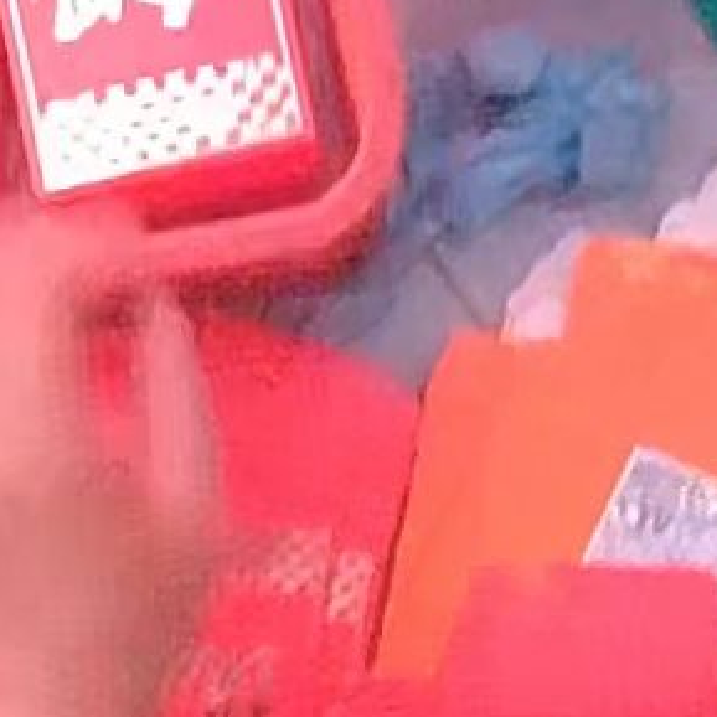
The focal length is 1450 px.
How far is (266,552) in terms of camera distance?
0.548m

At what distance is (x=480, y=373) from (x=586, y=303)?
4.9cm

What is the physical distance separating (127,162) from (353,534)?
0.174 m

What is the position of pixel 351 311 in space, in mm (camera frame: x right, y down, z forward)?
(-3, -18, 559)

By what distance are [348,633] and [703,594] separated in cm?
13.2

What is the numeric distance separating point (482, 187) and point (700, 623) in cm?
18.1

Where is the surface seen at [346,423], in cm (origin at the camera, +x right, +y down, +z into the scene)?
(-0.5, 2.5, 55.5)

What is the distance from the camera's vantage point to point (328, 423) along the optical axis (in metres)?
0.554

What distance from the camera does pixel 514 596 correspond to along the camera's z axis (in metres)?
0.549

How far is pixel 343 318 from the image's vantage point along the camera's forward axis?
0.560 m

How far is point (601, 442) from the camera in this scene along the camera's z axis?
1.827 feet

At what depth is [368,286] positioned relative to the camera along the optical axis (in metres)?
0.569

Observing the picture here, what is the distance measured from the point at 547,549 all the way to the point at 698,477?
2.46 inches

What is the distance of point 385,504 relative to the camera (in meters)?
0.553

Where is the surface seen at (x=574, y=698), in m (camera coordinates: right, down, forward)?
(0.081, 0.128, 0.544)

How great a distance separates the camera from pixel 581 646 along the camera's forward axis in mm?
546

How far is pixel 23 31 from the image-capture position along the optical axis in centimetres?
46.8

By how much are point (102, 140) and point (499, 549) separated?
21.6cm
